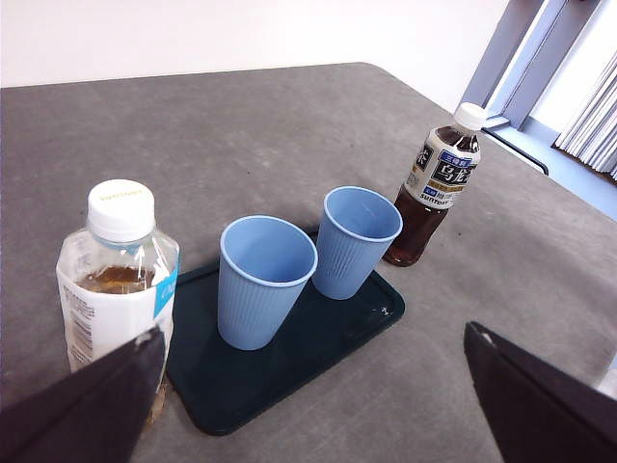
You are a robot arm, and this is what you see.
fingertips to the white cap at 120,204 (millimeters): left 98, up 7, forward 104
move to the tray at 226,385 in tool frame (millimeters): left 80, down 191, forward 210
required lateral move for the bottle at 448,158: right
the bottle at 448,158 forward separation from fingertips along the tool axis (millimeters): 361
